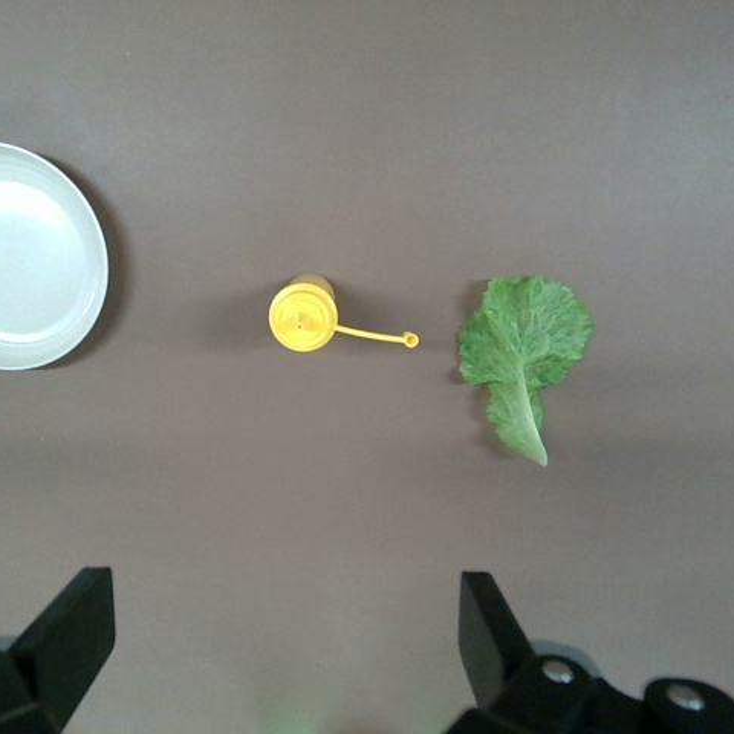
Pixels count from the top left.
In this picture, the leaf at x=529, y=329 is left of the gripper or right? Answer: right
Per the end effector's camera, does it need to go up or down to point at the leaf at x=529, y=329? Answer: up
How far forward, along the gripper's axis, is the leaf at x=529, y=329 from the tips of the jaws? Answer: 37.4 centimetres
